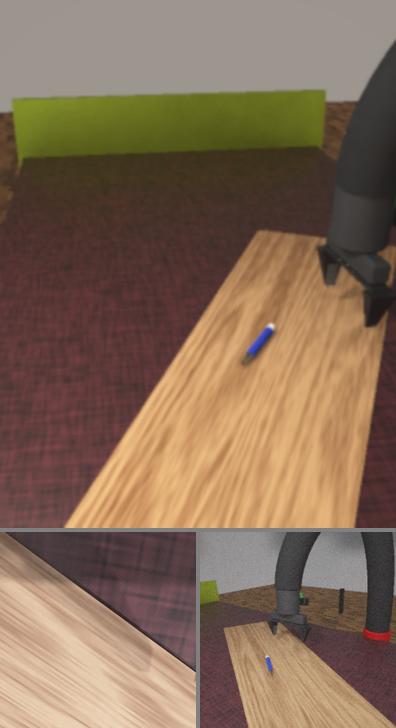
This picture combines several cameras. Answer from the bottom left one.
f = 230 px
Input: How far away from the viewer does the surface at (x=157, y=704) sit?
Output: 4.9 in
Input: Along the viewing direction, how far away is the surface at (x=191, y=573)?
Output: 4.4 in
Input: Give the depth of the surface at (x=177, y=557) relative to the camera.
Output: 4.3 in
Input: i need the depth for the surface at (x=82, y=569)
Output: 4.4 in
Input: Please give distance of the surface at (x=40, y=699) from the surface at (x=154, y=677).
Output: 2.5 in
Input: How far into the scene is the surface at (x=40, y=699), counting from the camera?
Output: 5.0 in
